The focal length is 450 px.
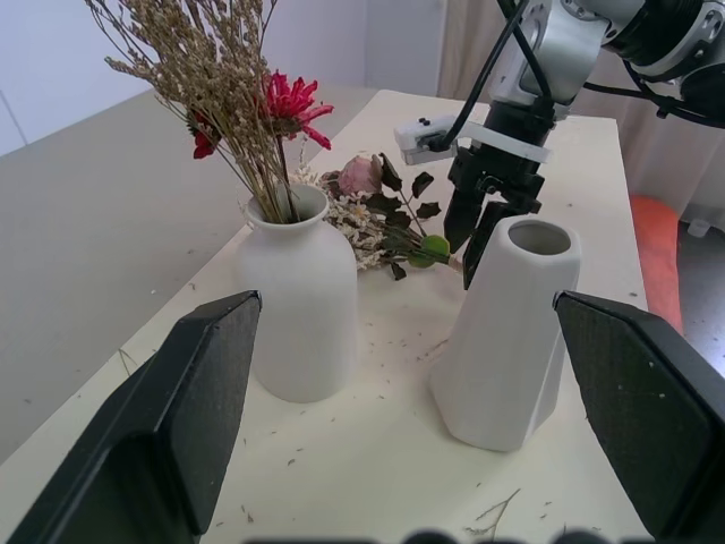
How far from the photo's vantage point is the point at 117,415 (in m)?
0.06

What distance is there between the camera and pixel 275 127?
0.23m

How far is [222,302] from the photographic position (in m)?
0.09

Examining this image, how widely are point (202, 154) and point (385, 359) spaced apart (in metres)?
0.19

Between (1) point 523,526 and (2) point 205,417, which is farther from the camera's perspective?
(1) point 523,526

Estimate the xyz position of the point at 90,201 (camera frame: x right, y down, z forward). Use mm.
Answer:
(-310, -89, 498)

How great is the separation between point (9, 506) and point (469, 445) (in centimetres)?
26.9

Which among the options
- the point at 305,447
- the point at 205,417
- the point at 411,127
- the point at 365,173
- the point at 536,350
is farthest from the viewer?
the point at 365,173

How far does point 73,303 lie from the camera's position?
374 mm

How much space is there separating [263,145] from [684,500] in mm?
207

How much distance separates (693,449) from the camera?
6.2 cm

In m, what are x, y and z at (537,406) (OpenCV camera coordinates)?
(0.101, 0.074, 0.257)

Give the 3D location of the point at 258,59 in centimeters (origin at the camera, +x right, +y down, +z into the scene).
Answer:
(-4.5, -9.6, 19.1)

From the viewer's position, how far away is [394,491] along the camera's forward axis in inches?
10.07

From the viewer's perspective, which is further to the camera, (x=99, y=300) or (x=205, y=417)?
(x=99, y=300)

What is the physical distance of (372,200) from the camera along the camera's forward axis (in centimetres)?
36.8

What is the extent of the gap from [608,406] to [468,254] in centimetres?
28.7

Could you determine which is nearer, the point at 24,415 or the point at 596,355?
the point at 596,355

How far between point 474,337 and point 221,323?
0.18 metres

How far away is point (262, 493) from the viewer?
0.26 m

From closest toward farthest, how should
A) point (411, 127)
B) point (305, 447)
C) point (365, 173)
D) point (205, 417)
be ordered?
point (205, 417) → point (305, 447) → point (411, 127) → point (365, 173)

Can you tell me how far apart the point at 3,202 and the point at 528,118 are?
1.828 feet

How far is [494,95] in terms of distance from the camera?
330mm
